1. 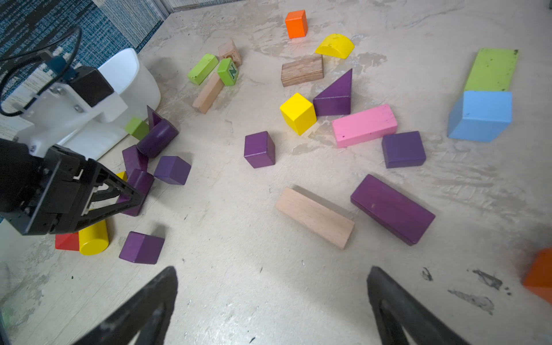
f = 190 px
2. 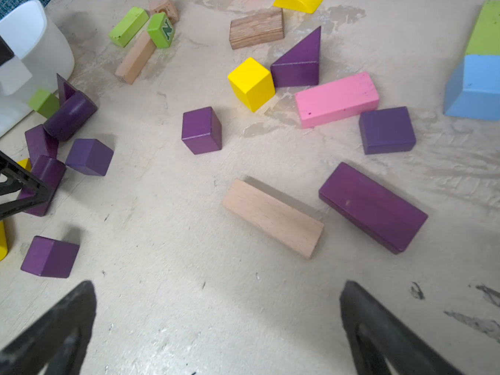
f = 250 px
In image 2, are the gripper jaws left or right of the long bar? left
